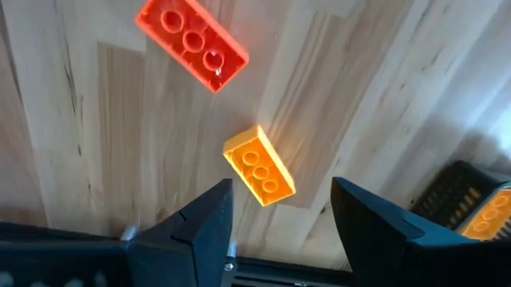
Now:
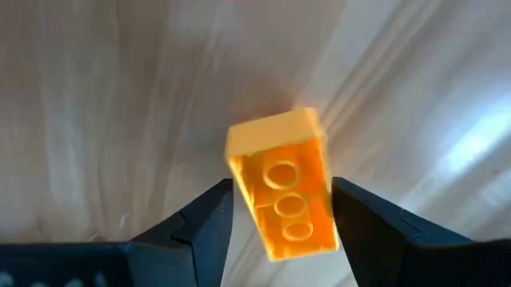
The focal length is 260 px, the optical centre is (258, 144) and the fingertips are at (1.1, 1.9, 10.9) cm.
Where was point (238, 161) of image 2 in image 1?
[229, 154]
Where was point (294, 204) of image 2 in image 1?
[262, 171]
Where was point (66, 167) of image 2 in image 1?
[149, 167]
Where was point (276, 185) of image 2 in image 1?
[250, 163]
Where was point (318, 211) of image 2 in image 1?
[274, 172]
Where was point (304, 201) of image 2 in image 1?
[266, 169]
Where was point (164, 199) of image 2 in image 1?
[196, 181]
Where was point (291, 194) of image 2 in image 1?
[258, 167]
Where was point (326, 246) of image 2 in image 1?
[288, 193]
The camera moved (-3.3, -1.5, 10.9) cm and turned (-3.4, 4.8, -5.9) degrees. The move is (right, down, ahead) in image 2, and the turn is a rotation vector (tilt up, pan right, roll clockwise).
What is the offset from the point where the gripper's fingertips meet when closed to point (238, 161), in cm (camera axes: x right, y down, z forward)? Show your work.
Same point in image 1: (229, 154)
Lens distortion: small
Without the rotation = (229, 154) rotated by (3.4, -4.8, 5.9) degrees = (207, 134)
Disparity in x = 207 - 238 = -31 px
Pixels from centre = 207 - 258 = -51 px
Depth = (focal length * move right - pixels from centre * move ahead) / disparity = (260 * (-3.3) - (-51) * 10.9) / (-31) = (-858 - (-555.9)) / (-31) = -302.1 / (-31) = 9.7 cm
Right of the camera = (x - centre x) * depth / focal length = (238 - 258) * 9.7 / 260 = -0.7 cm
Down from the camera = (y - centre y) * depth / focal length = (161 - 144) * 9.7 / 260 = 0.6 cm
Offset = (right, down, depth) - fingertips = (-0.7, 0.6, 9.7) - (1.1, 1.9, 10.9) = (-1.8, -1.3, -1.2) cm
Between the fingers? maybe
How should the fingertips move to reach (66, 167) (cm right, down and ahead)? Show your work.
Same point in image 1: (149, 167)
Lens distortion: small
Without the rotation = (149, 167) rotated by (3.4, -4.8, 5.9) degrees = (122, 139)
Disparity in x = 122 - 66 = 56 px
Pixels from centre = 122 - 258 = -136 px
Depth = (focal length * move right - pixels from centre * move ahead) / disparity = (260 * (-3.3) - (-136) * 10.9) / 56 = (-858 - (-1482.4)) / 56 = 624.4 / 56 = 11.2 cm
Right of the camera = (x - centre x) * depth / focal length = (66 - 258) * 11.2 / 260 = -8.3 cm
Down from the camera = (y - centre y) * depth / focal length = (167 - 144) * 11.2 / 260 = 1.0 cm
Offset = (right, down, depth) - fingertips = (-8.3, 1.0, 11.2) - (1.1, 1.9, 10.9) = (-9.4, -0.9, 0.3) cm
Between the fingers? no
